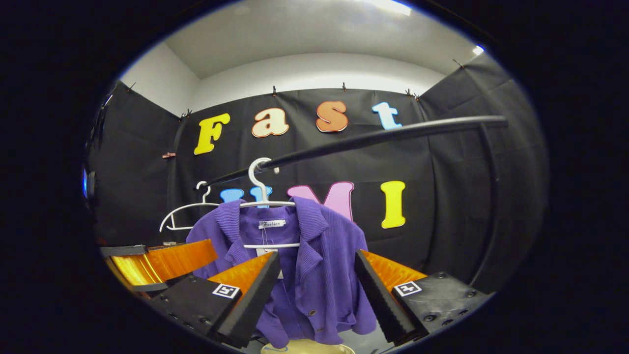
**What's the range from the camera to point 268,144?
(A) 149.2 cm
(B) 49.6 cm
(C) 258.7 cm
(D) 86.1 cm**
D

**Please tell me the depth of point 316,76 as seen from the camera.
(A) 185.5 cm
(B) 267.0 cm
(C) 384.2 cm
(D) 128.9 cm**
D

**I need to know: is point 293,141 over 40 cm from the camera?
(A) Yes
(B) No**
A

**How far does the camera sit from point 414,120?
(A) 163.9 cm
(B) 89.6 cm**
B

**What's the distance to point 401,74 from the camera position?
(A) 46.5 cm
(B) 66.6 cm
(C) 95.4 cm
(D) 136.6 cm**
D

